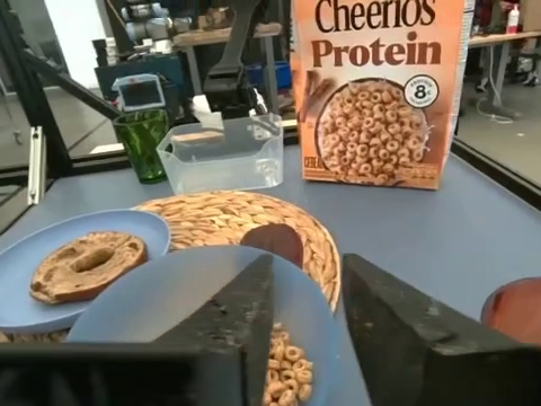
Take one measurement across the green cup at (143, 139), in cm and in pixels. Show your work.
Physical size ≈ 12.4 cm
Endpoints: (138, 112), (152, 181)
Size in the image = sqrt((152 - 138)^2 + (181 - 112)^2) = 70 px
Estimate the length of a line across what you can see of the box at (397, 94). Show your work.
Physical size ≈ 20.4 cm
Endpoints: (295, 94), (453, 94)
Size in the image = 453 - 295 = 158 px
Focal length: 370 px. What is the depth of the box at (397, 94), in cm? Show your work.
Distance = focal length * physical size / size in the image = 370 * 20.4 / 158 = 47.8 cm
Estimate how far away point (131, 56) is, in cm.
257.2
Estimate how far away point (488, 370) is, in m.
0.044
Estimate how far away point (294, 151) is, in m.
0.697
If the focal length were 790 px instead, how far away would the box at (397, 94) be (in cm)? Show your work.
Distance = focal length * physical size / size in the image = 790 * 20.4 / 158 = 102.0 cm
